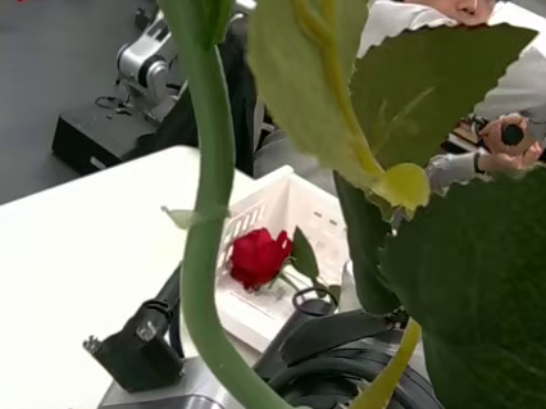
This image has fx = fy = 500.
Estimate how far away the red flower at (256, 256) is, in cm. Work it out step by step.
Actual size ≈ 8.8 cm
Opposite edges: (235, 278), (283, 230)
Size in pixels = √((283 - 235)² + (278 - 230)²) = 68 px
Depth = focal length · actual size / size in pixels = 500 · 8.8 / 68 = 64.7 cm
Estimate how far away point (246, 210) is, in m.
0.659
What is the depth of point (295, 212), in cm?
77.8
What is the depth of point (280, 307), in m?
0.649
